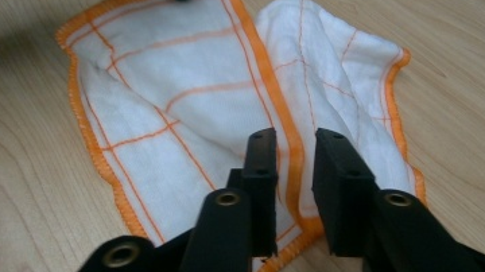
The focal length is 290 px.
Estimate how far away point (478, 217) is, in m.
0.17
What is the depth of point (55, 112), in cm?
17.7
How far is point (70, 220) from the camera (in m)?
0.14
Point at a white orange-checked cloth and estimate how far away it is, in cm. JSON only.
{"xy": [191, 77], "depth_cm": 16.5}
